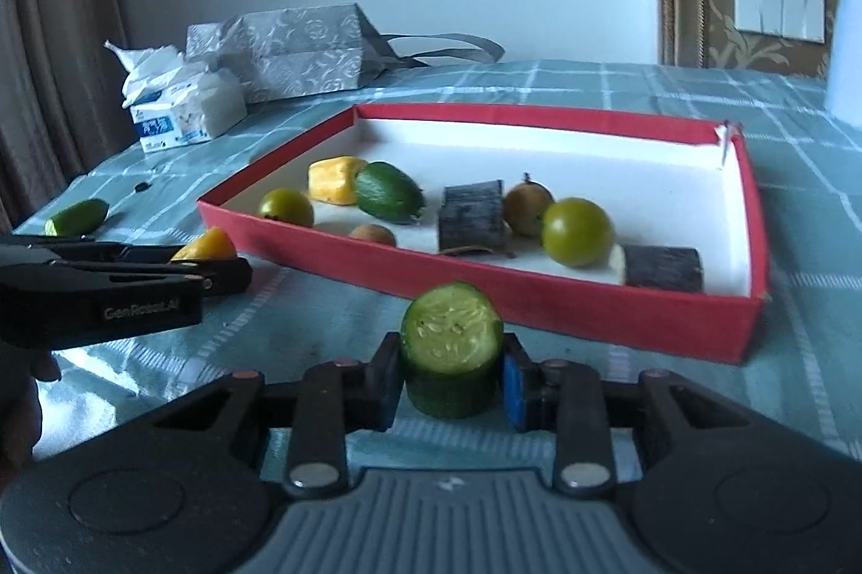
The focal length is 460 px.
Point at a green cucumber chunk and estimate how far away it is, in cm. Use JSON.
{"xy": [451, 329], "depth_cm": 12.8}
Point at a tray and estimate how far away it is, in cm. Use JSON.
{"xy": [671, 181], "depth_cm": 28.1}
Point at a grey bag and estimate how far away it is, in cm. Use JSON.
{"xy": [319, 49], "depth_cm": 56.4}
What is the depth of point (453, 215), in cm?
22.4
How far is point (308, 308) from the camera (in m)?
0.221
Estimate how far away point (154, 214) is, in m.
0.347
